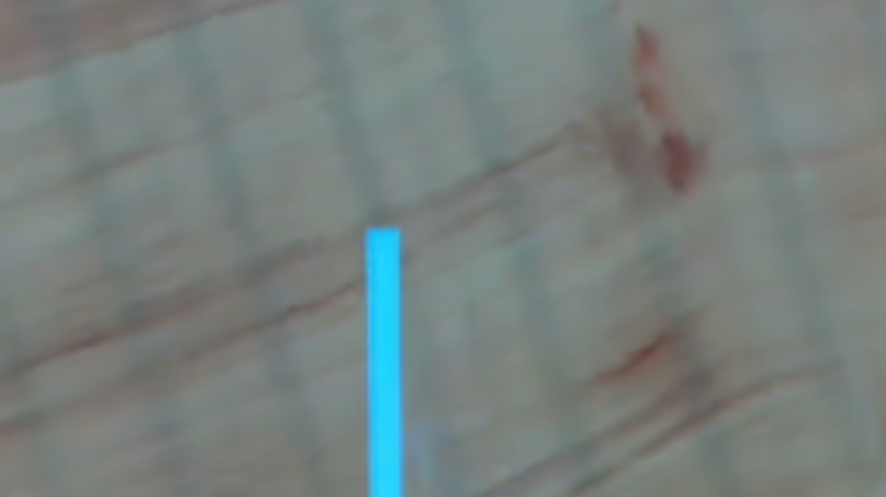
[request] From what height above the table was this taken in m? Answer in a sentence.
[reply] The lens's height over the table is 0.485 m.
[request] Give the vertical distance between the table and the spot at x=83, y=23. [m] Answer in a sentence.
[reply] Relative to the table, the height of the spot at x=83, y=23 is 0.000 m.
